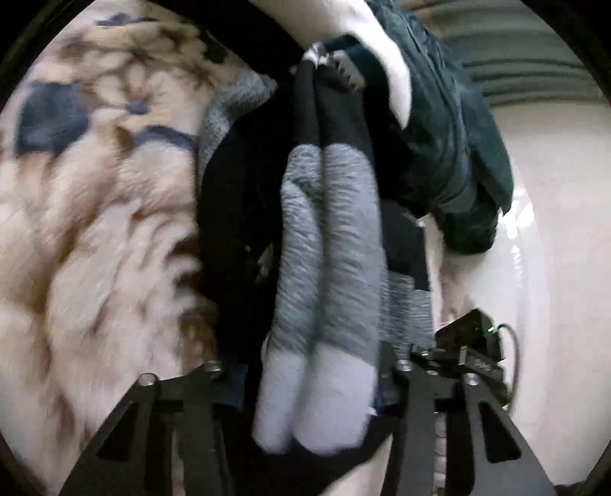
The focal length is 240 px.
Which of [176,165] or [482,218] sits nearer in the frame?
[176,165]

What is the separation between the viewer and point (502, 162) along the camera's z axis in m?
0.424

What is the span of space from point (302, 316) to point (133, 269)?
72mm

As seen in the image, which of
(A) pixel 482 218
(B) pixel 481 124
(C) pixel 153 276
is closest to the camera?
(C) pixel 153 276

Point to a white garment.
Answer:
[378, 42]

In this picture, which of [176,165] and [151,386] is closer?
[151,386]

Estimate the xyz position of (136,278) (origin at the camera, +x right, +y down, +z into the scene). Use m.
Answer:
(-0.072, 0.010, 0.078)

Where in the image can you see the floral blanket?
(96, 237)

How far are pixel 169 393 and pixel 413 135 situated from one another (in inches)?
17.84

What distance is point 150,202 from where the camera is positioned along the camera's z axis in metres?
0.085

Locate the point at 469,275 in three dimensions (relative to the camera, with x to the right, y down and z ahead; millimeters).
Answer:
(597, 77, 743)

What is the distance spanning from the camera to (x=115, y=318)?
2.63 inches

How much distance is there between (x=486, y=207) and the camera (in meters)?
0.556

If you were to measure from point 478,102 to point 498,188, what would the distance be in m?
0.238

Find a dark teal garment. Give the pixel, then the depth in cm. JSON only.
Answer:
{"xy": [455, 153], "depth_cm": 36.6}

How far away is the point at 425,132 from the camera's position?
1.120 ft

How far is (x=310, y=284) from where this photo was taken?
8.4 centimetres

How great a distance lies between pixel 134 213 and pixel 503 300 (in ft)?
3.230

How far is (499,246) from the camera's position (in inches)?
27.99

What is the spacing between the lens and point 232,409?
0.211ft

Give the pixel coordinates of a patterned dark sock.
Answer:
(336, 73)
